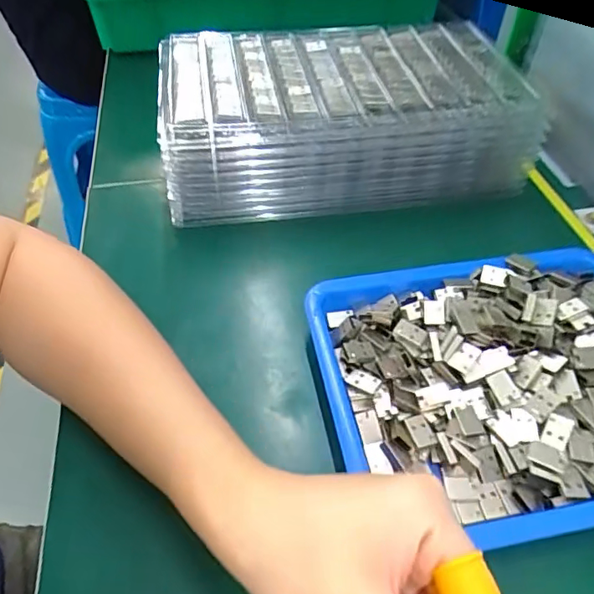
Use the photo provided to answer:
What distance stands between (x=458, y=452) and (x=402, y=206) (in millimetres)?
224

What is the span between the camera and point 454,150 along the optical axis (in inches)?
15.43

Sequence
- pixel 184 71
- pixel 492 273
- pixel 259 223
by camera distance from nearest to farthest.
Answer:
1. pixel 492 273
2. pixel 259 223
3. pixel 184 71

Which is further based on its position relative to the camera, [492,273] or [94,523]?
[492,273]

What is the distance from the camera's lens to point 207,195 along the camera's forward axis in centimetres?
39.2

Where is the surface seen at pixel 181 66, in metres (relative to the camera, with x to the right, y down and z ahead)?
(-0.108, -0.215, 0.466)

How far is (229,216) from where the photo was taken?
1.324ft

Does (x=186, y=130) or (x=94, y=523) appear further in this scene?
(x=186, y=130)

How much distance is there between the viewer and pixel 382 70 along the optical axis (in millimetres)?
407

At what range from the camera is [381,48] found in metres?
0.426

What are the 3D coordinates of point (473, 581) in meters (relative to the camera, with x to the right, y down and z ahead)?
(0.056, 0.090, 0.158)

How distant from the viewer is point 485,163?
40.4 cm

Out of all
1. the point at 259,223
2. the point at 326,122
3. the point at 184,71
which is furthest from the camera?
the point at 184,71

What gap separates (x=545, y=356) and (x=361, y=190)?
19.3 cm

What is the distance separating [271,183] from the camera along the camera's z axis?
1.271 feet

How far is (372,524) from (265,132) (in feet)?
0.897

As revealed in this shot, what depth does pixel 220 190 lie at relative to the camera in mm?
388

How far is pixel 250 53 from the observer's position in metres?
0.450

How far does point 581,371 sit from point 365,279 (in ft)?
0.447

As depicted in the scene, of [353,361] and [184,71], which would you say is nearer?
[353,361]

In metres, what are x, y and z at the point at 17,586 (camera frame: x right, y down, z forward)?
(-0.203, 0.210, 0.363)

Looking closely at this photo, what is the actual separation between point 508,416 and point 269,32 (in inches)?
14.73

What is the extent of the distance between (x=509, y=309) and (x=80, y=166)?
1.215 meters
